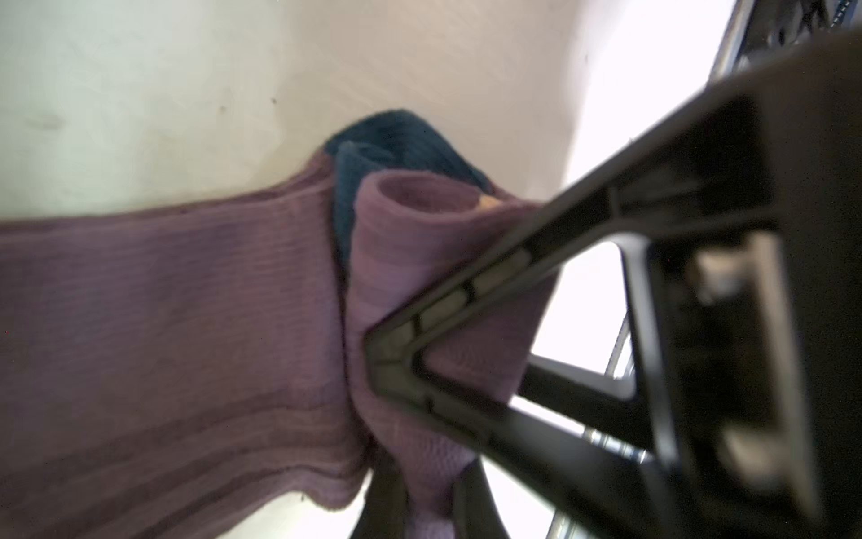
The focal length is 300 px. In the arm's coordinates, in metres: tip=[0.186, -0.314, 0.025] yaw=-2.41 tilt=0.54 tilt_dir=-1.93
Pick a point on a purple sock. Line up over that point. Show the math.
Purple sock: pixel (163, 327)
Going straight down, the gripper lands at: (409, 416)
Error right in the image ≈ -0.060 m
Error up in the image ≈ 0.044 m
Image right, in the arm's axes = (cos(yaw), sin(yaw)) = (cos(-2.41), sin(-2.41)) = (-0.744, -0.668)
Image up, in the arm's axes = (-sin(yaw), cos(yaw)) = (0.668, -0.744)
Move = error right × image right + error up × image up = -0.060 × (-0.744, -0.668) + 0.044 × (0.668, -0.744) = (0.074, 0.007) m
New position = tip + move = (0.186, -0.314) + (0.074, 0.007) = (0.260, -0.307) m
Distance to move = √(0.074² + 0.007²) = 0.074 m
Lined up to begin with (within 0.02 m)? 0.074 ≥ 0.02, so no
